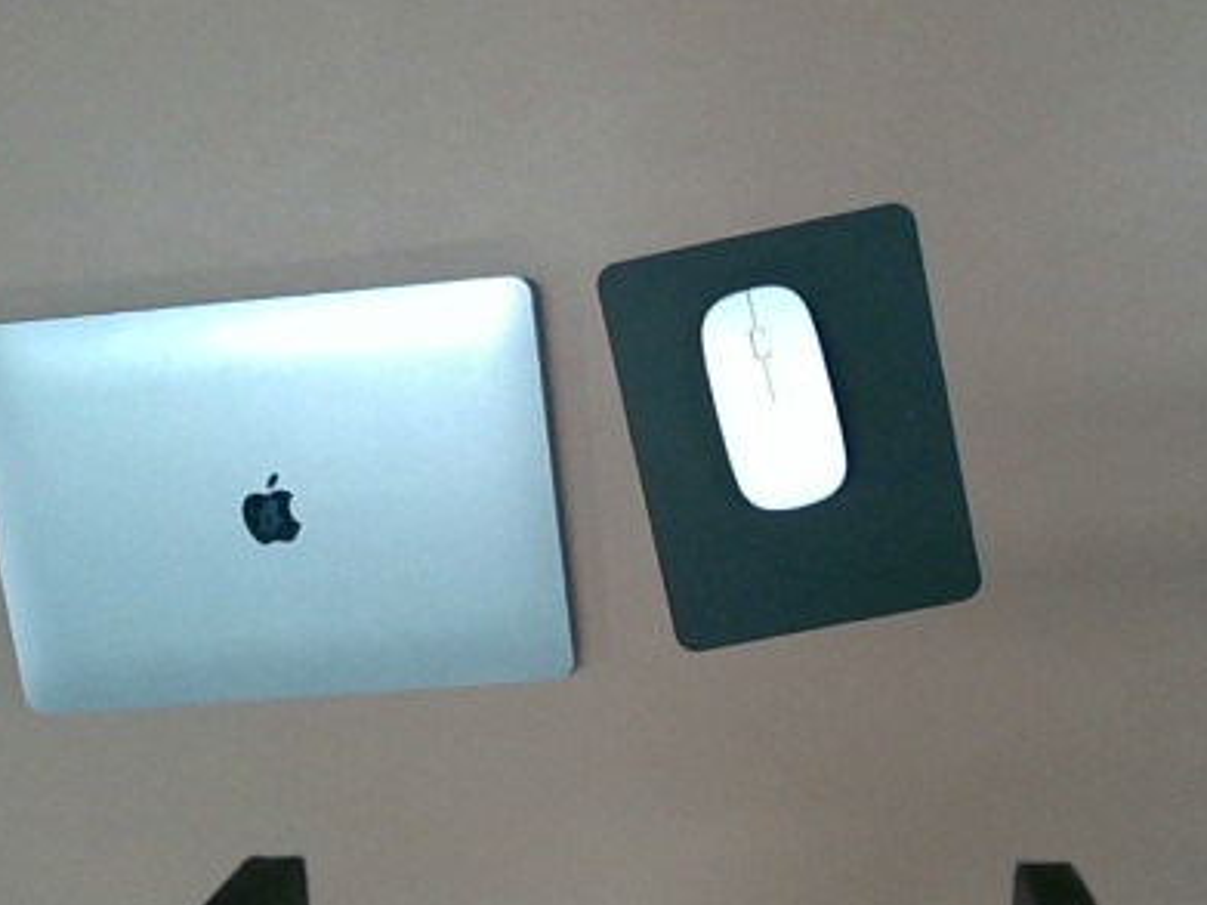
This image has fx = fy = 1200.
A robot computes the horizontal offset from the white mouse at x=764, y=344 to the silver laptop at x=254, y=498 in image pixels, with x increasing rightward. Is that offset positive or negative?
Negative
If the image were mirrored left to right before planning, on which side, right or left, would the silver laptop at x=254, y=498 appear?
Right
